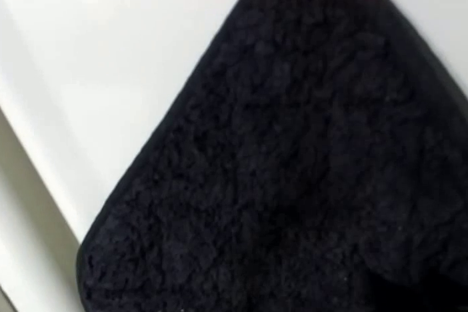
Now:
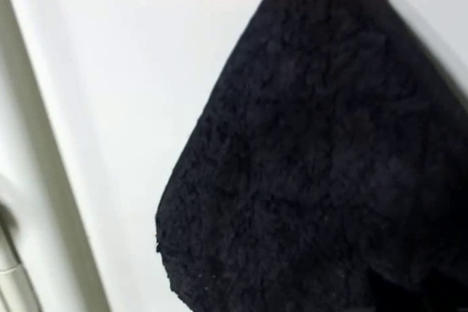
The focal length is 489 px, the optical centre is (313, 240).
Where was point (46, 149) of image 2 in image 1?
out of view
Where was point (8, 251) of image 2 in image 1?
out of view
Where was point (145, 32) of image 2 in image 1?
out of view
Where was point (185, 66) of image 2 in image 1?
out of view
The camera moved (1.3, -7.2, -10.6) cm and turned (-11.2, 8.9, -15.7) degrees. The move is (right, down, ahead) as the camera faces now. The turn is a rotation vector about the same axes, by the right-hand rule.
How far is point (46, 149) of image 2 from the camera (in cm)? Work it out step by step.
In image 1: out of view, so can't triangulate
Depth ≈ 23.8 cm
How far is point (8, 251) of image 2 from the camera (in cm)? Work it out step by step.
In image 1: out of view, so can't triangulate
Depth ≈ 27.3 cm
